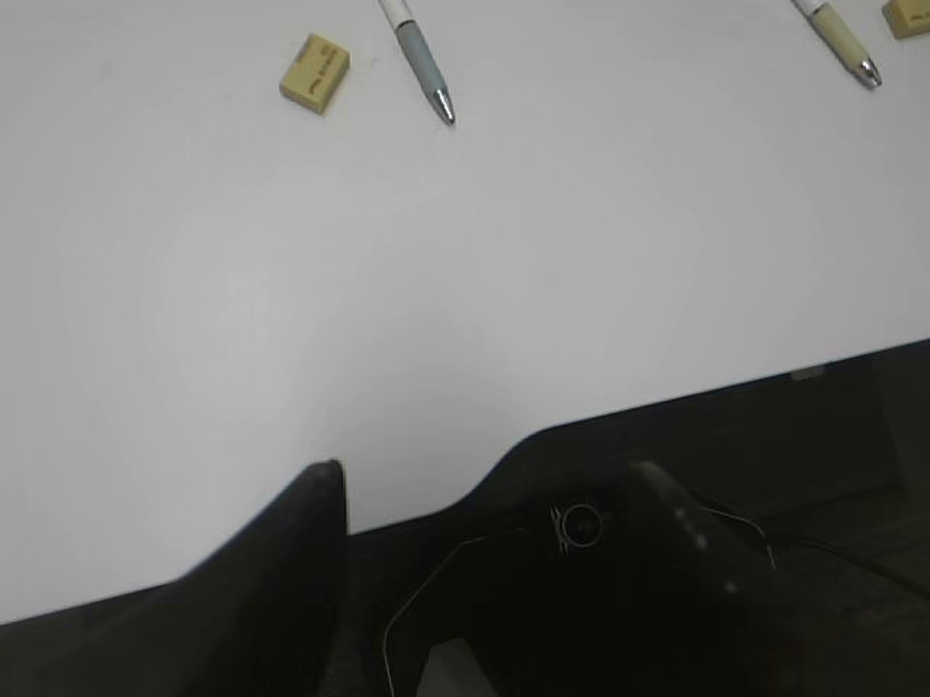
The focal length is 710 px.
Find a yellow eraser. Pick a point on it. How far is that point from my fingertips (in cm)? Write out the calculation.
Where the fingertips would meet: pixel (481, 532), depth ≈ 12.0 cm
Yellow eraser: pixel (317, 68), depth ≈ 34.1 cm
Ahead = object depth - fingertip depth = 34.1 - 12.0 = 22.1 cm
Right of the fingertips ≈ -7.3 cm
Down from the fingertips ≈ -15.5 cm
Total distance = √(ahead² + right² + down²) = √(22.1² + (-7.3)² + (-15.5)²) = 28.0 cm
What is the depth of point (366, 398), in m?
0.321
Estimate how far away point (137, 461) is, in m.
0.300
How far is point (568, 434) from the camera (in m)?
0.350
